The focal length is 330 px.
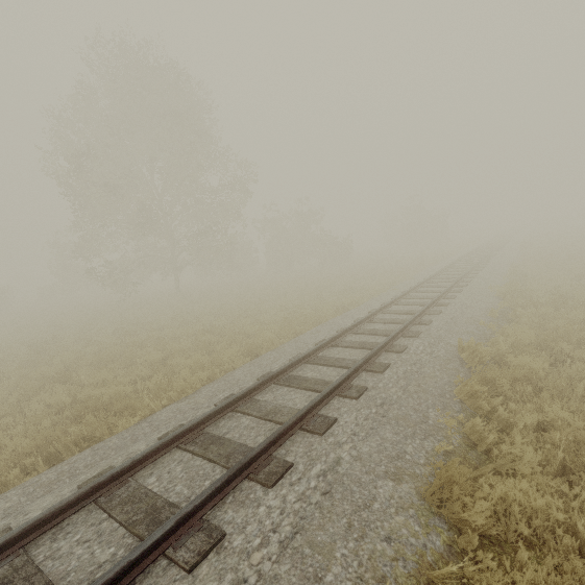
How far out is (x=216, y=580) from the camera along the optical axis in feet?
10.00

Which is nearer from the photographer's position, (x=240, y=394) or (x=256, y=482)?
(x=256, y=482)

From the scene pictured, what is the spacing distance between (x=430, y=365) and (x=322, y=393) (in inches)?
117

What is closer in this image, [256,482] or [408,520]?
[408,520]

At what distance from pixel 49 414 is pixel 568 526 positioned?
404 inches

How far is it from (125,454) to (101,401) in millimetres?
3274

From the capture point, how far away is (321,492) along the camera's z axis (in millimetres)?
4064

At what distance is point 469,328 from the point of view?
9487 millimetres

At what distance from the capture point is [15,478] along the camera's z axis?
588 cm

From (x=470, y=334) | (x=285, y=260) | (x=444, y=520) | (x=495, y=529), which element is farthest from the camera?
(x=285, y=260)

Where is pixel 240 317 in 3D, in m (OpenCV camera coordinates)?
(-2.41, 1.20, 15.65)

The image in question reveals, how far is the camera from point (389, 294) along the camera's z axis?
16009 mm

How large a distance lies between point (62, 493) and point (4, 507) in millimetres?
919

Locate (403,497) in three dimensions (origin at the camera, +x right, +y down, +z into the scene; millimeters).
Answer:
(1345, 2495, 3908)

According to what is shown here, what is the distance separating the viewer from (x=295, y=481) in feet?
13.7

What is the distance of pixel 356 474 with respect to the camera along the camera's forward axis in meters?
4.32

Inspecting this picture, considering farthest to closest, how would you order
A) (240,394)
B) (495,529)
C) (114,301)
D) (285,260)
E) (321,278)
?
(285,260) > (114,301) > (321,278) > (240,394) > (495,529)

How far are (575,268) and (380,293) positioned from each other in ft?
30.2

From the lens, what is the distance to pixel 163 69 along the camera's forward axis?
21.6 metres

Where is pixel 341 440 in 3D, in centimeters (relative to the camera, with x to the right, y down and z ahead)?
(74, 223, 492)

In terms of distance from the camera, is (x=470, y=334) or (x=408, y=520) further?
(x=470, y=334)
